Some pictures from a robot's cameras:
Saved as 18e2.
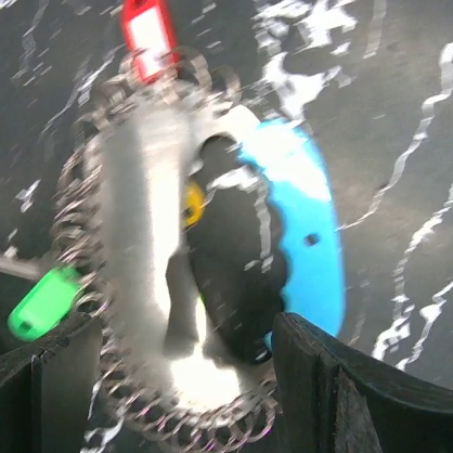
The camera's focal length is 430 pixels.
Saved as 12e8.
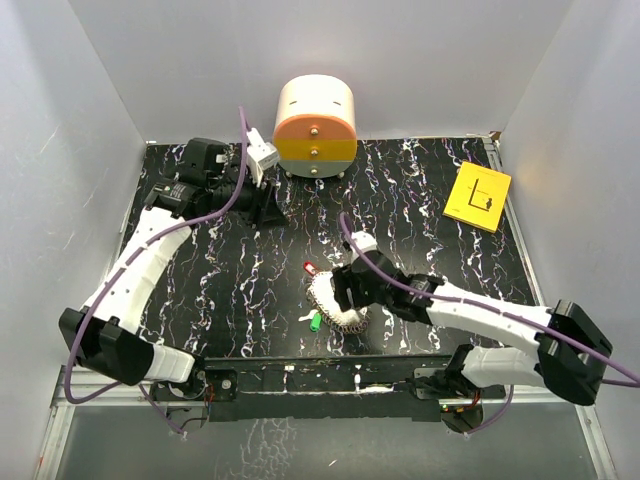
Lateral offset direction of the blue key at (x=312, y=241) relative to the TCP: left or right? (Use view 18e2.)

Right

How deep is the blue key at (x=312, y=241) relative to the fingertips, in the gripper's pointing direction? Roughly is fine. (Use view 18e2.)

~5 centimetres

